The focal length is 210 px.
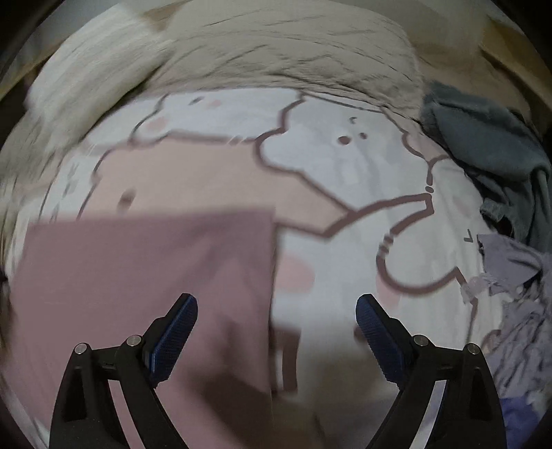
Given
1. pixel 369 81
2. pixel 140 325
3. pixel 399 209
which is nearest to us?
pixel 140 325

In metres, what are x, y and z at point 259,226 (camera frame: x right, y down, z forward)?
(-0.019, -0.010, 0.212)

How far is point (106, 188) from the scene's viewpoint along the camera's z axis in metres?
0.22

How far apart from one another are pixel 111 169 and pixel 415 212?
0.44 m

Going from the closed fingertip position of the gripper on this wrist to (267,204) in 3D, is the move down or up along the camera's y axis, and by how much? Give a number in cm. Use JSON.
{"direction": "up", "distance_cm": 7.0}

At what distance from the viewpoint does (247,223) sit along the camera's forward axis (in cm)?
21.3

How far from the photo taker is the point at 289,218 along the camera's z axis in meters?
0.22

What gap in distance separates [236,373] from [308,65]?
0.49 m

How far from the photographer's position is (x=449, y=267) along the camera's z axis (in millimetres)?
196

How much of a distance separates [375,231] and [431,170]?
0.18 metres

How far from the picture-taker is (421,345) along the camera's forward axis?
0.06m

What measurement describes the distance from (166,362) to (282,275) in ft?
0.44

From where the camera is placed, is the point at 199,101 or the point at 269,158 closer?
the point at 269,158

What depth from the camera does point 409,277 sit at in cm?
19.2

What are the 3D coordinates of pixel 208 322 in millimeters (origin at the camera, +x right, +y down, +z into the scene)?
(-60, 75, 167)

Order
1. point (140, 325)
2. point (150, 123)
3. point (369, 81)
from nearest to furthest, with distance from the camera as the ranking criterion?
point (140, 325) < point (150, 123) < point (369, 81)

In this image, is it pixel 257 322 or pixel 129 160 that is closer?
pixel 257 322

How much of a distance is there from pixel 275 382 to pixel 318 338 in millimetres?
54

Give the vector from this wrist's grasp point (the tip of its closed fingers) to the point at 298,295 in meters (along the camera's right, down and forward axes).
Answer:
(0.017, 0.016, 0.055)

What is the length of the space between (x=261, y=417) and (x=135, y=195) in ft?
0.91

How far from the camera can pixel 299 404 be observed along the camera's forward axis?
5.46 inches

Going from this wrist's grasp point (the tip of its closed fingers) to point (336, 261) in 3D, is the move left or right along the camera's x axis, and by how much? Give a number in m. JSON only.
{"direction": "right", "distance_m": 0.056}

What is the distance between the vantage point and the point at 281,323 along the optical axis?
6.76 inches

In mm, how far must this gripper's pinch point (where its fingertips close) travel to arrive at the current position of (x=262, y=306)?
55

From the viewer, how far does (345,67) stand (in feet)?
1.03

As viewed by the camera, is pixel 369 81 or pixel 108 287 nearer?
pixel 108 287

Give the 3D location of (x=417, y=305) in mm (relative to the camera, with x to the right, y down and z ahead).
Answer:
(145, 73, 178)
